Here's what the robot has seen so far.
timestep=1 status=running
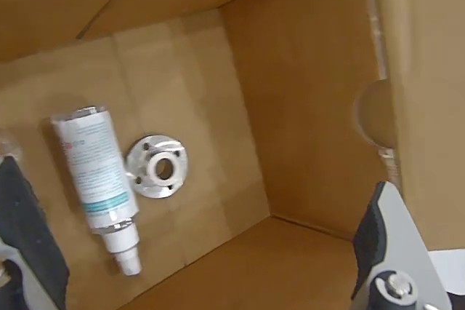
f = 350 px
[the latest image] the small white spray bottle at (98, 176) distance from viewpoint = 256 mm
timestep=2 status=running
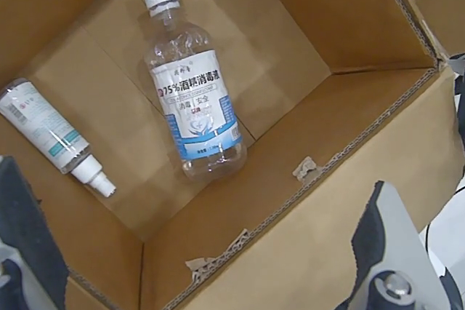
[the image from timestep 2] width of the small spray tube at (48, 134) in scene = 38 mm
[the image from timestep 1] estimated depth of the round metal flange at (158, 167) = 313 mm
